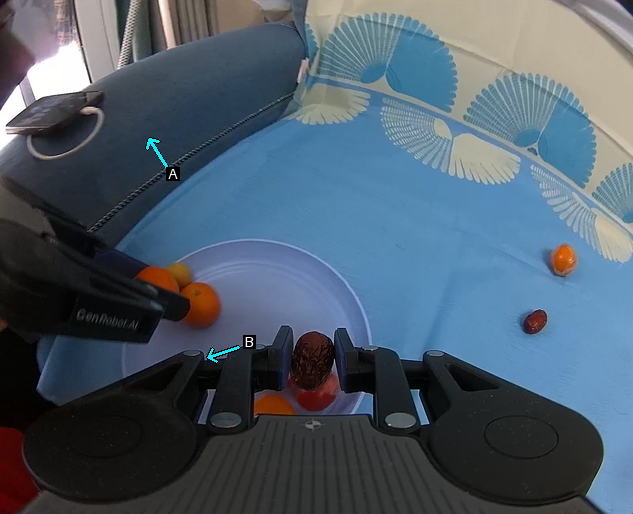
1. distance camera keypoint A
about 27.9 centimeters
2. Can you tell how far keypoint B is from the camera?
about 22.0 centimeters
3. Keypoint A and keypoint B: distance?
about 24.9 centimeters
